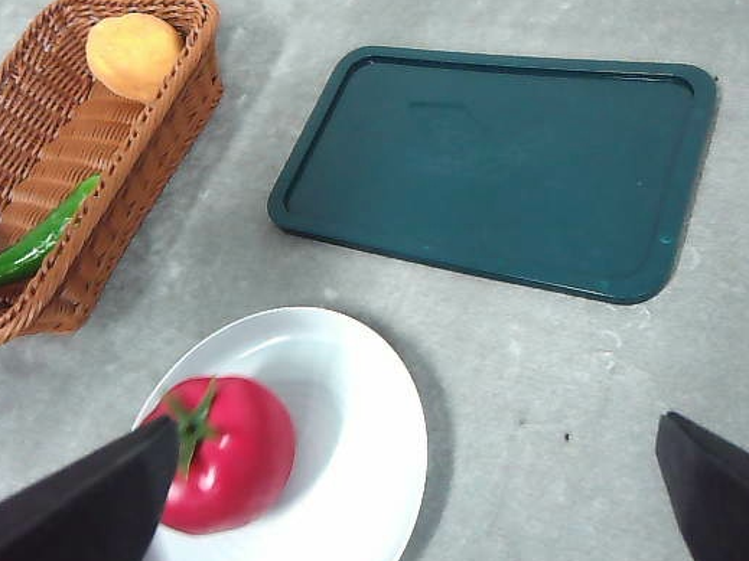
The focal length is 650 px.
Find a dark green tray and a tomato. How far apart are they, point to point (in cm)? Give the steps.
Dark green tray: pixel (536, 172), depth ≈ 39.9 cm
Tomato: pixel (237, 436), depth ≈ 31.1 cm
Gap across the image ≈ 21.2 cm
Depth gap = 39.9 − 31.1 = 8.8 cm
Straight-line distance = √(gap across the image² + depth gap²) = √(21.2² + 8.8²) = 23.0 cm
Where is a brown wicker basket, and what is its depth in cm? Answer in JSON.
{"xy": [45, 129], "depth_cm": 54.6}
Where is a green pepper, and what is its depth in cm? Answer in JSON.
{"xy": [16, 263], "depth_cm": 44.9}
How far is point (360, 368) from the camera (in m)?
0.37
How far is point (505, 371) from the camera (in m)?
0.35
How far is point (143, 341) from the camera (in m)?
0.43
